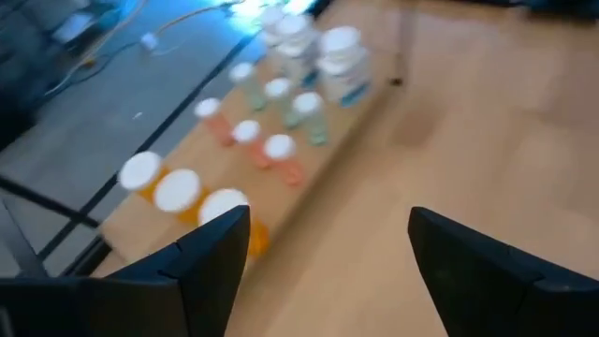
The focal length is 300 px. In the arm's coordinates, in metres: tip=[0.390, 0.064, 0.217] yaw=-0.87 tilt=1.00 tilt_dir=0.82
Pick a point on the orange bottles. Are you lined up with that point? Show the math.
Orange bottles: at (178, 191)
Going straight down, the gripper lands at: (358, 330)
Offset right in the picture ≈ -0.150 m
Offset up in the picture ≈ 0.103 m
Picture right, in the arm's axes = (cos(yaw), sin(yaw)) = (cos(-0.87), sin(-0.87)) = (0.645, -0.764)
Picture up, in the arm's axes = (-sin(yaw), cos(yaw)) = (0.764, 0.645)
Move = offset right × picture right + offset up × picture up = -0.150 × (0.645, -0.764) + 0.103 × (0.764, 0.645) = (-0.018, 0.181) m
Goal = tip + move = (0.390, 0.064) + (-0.018, 0.181) = (0.372, 0.245) m
Length of the move = √((-0.018)² + 0.181²) = 0.182 m
Lined up (within 0.02 m)? 0.182 ≥ 0.02, so no
